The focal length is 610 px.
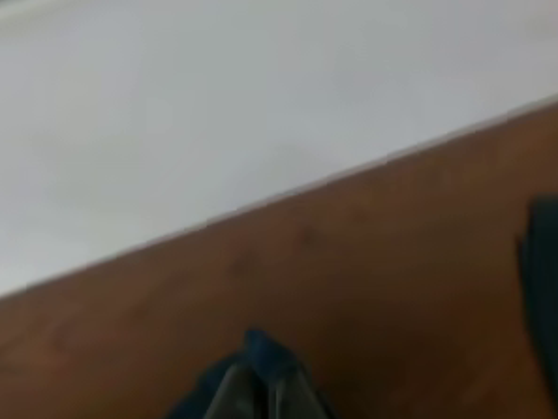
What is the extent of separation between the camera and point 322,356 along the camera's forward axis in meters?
0.666

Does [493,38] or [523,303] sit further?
[493,38]

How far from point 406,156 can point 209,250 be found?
0.968 feet

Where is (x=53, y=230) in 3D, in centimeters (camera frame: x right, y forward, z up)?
(-28.7, 76.8, -2.6)

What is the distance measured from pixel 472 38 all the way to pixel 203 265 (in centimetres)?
44.1

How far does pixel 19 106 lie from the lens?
643 millimetres

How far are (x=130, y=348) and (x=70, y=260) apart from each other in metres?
0.167

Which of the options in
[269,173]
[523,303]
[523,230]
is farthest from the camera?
[269,173]

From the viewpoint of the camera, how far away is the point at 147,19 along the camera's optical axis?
2.037 ft

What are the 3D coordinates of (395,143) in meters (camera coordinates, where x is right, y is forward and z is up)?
(0.159, 0.838, 0.091)

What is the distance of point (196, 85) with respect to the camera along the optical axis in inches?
27.10

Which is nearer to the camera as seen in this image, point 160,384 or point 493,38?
point 160,384

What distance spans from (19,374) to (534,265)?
0.608m

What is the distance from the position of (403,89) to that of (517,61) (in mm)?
162

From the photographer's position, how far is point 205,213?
2.706ft

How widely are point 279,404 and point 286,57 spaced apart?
2.138ft

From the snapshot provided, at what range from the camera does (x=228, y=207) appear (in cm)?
82.8

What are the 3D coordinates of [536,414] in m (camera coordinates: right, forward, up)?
(0.239, 0.580, -0.190)

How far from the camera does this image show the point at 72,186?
0.734 meters

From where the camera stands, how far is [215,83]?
2.274 ft

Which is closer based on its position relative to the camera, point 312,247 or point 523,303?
point 523,303

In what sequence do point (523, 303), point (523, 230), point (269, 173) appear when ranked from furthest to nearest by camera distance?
point (269, 173)
point (523, 230)
point (523, 303)

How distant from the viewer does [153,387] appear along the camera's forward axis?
68.3cm
